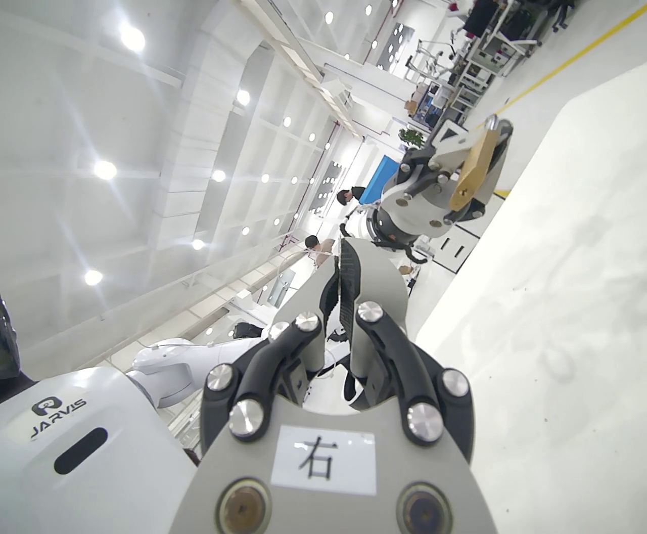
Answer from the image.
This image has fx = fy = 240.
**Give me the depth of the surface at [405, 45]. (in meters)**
roughly 5.053 meters

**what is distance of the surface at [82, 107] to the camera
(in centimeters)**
roughly 188.4 centimeters

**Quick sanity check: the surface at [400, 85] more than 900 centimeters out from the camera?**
no

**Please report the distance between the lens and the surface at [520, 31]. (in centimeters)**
roughly 314.6 centimeters

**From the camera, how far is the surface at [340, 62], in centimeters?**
roughly 412.8 centimeters

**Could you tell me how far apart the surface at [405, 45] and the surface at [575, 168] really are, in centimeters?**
roughly 666.1 centimeters

